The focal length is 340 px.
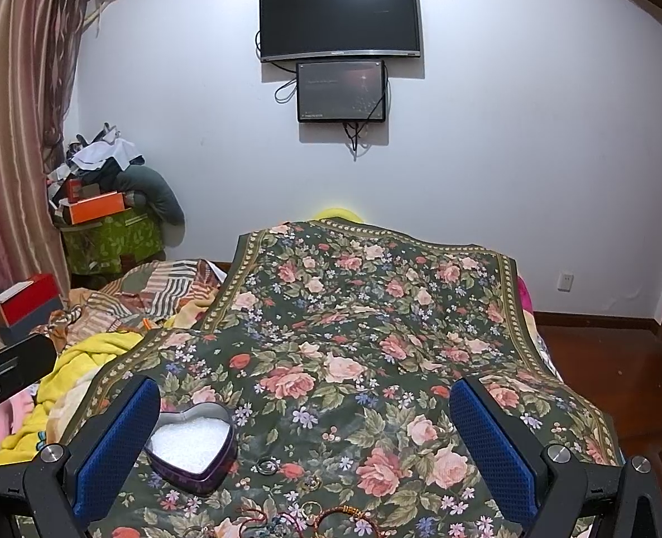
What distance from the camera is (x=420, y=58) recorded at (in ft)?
4.349

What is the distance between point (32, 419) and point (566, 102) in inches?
84.82

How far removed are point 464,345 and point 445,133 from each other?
1117 mm

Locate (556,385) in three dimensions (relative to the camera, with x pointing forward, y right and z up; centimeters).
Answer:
(43.5, 35.8, -17.5)

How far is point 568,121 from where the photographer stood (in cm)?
127.4

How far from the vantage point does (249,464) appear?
12.14 inches

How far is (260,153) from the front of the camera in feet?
5.293

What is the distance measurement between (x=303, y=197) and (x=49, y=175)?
1.526m

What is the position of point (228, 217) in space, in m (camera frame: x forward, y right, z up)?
(1.764, -0.543, 0.275)

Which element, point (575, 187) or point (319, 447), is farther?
point (575, 187)

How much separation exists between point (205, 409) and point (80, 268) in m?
1.678

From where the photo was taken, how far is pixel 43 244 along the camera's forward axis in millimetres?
1356

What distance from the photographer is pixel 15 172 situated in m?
1.192

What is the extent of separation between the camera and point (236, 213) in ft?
5.740

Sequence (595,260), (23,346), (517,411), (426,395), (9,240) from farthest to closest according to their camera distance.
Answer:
(595,260)
(9,240)
(426,395)
(517,411)
(23,346)

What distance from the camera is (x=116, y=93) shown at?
1580mm

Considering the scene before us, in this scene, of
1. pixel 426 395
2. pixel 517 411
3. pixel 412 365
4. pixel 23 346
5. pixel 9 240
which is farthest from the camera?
pixel 9 240

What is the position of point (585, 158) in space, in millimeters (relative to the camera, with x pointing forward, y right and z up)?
(1315, 1282, 558)

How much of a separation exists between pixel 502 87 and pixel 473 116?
0.729 ft

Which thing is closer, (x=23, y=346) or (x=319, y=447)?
(x=23, y=346)

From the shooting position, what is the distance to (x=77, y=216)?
129.4 cm

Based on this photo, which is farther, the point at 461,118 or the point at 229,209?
the point at 229,209

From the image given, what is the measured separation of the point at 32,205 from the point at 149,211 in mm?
704
